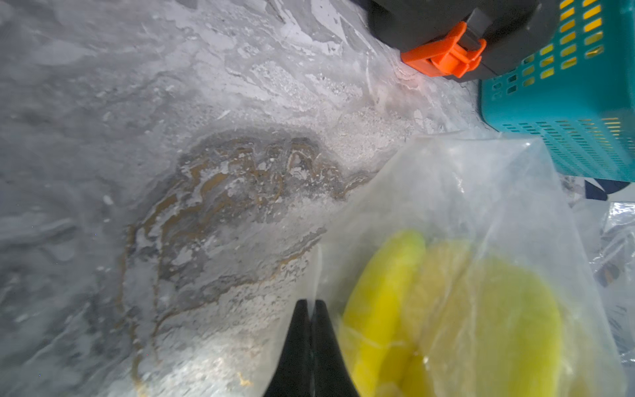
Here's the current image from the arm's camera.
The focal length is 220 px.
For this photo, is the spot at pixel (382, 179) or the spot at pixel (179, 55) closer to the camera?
The spot at pixel (179, 55), I think.
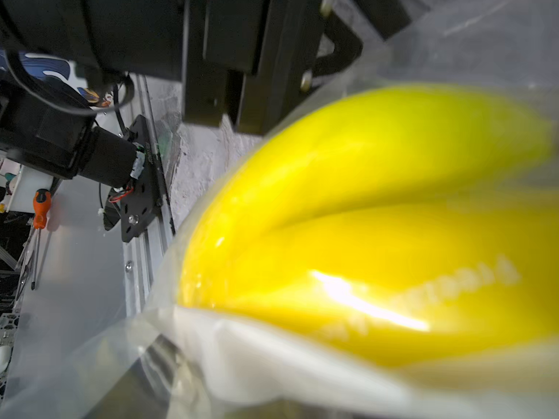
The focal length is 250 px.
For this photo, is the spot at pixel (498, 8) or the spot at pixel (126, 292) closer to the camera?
The spot at pixel (498, 8), I think.
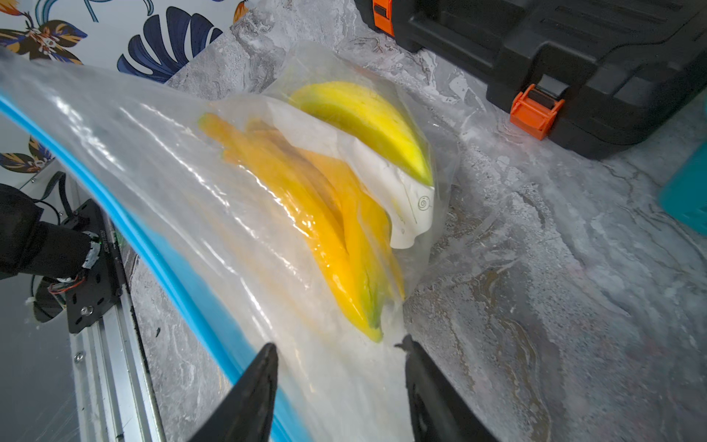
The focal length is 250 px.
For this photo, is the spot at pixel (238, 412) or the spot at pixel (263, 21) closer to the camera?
The spot at pixel (238, 412), I think.
